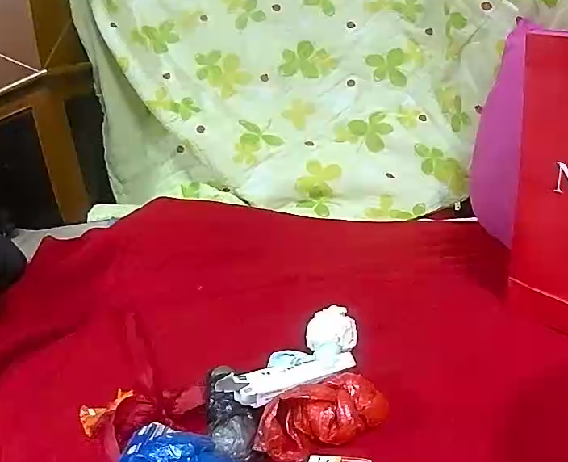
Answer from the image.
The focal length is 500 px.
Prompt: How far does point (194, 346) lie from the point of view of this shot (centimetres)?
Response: Somewhere near 62.8 centimeters.

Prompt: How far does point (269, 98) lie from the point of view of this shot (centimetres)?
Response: Somewhere near 115.4 centimeters.

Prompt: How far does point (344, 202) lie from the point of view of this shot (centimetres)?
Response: Somewhere near 104.7 centimeters.

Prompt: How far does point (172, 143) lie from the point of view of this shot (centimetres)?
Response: Somewhere near 124.6 centimeters.

